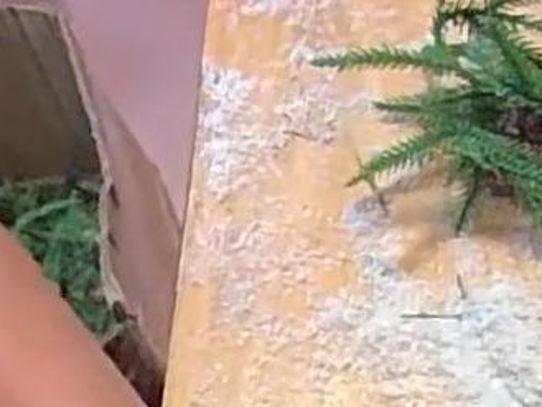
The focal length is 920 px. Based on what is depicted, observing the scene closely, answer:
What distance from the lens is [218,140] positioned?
0.420m

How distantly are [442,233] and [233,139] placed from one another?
0.112 meters

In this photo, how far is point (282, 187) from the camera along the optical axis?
0.390m

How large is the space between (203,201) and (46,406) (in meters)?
0.176

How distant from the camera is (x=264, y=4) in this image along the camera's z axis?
490 mm

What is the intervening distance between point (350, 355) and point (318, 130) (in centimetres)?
12.1

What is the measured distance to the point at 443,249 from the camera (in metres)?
0.346

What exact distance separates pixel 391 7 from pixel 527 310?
0.684ft

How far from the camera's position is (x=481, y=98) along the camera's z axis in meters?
0.343

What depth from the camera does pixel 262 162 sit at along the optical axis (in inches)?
15.81

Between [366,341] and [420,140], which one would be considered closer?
[366,341]

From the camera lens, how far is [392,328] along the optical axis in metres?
0.322

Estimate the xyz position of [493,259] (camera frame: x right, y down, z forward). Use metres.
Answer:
(0.083, 0.021, 0.338)

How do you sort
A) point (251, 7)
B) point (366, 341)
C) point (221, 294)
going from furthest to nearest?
point (251, 7)
point (221, 294)
point (366, 341)

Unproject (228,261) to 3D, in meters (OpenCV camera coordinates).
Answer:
(-0.015, 0.022, 0.366)

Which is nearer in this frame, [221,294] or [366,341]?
[366,341]

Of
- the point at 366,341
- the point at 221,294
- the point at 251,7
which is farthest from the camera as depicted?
the point at 251,7

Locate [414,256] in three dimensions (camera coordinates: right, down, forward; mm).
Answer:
(54, 20, 347)

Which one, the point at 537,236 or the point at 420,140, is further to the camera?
the point at 420,140

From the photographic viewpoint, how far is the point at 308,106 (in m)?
0.422

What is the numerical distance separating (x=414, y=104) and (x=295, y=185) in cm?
6.3

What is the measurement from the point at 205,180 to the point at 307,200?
0.157ft

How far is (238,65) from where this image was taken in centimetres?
45.5
